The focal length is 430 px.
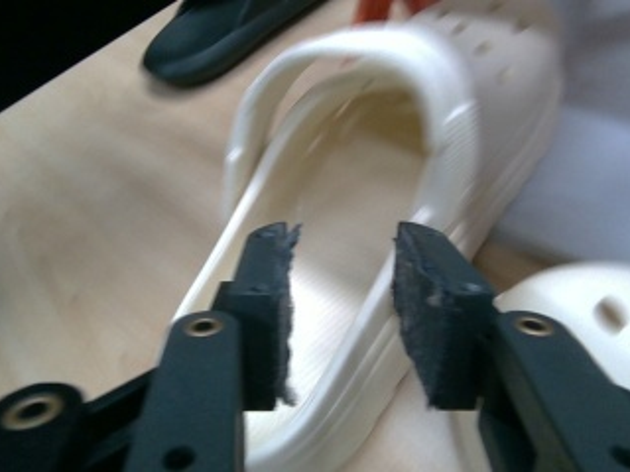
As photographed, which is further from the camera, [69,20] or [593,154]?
[69,20]

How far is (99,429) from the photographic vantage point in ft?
0.204

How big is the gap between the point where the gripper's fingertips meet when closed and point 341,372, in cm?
5.3

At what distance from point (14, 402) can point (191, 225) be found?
8.45 inches

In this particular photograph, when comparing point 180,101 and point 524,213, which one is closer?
point 524,213

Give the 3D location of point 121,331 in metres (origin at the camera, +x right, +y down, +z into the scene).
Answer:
(-0.106, 0.052, 0.231)

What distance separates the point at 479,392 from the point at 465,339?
0.035ft

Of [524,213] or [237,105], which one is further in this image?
[237,105]

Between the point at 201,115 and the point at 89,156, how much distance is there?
9.4cm

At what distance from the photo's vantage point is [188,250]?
25.5cm

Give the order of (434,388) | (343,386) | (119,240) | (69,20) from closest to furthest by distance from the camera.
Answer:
(434,388) < (343,386) < (119,240) < (69,20)

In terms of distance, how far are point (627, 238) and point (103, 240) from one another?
0.290m

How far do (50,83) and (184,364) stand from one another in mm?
463

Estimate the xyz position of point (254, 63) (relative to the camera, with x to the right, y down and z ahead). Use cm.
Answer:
(-5.2, -14.8, 36.5)

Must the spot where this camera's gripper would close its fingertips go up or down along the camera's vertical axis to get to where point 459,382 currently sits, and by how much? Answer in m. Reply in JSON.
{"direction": "down", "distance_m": 0.020}

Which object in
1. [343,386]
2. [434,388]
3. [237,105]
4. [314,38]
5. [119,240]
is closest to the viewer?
[434,388]

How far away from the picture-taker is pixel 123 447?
0.198 ft

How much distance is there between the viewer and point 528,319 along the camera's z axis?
0.073 meters

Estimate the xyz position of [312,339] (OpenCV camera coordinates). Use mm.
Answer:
(-2, 50, 207)

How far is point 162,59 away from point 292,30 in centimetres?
11.9

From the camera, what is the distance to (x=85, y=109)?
0.374 m

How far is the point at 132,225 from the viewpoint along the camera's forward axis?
27.7 cm

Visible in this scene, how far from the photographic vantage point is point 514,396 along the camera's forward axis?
63 mm

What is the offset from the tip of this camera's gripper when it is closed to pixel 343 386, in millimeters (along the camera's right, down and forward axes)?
(3, 46, 36)

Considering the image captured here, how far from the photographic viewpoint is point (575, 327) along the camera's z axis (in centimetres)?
12.6

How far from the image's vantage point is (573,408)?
0.178ft

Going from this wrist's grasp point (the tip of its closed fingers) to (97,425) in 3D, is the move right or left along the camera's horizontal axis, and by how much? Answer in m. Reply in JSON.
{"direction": "left", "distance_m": 0.039}
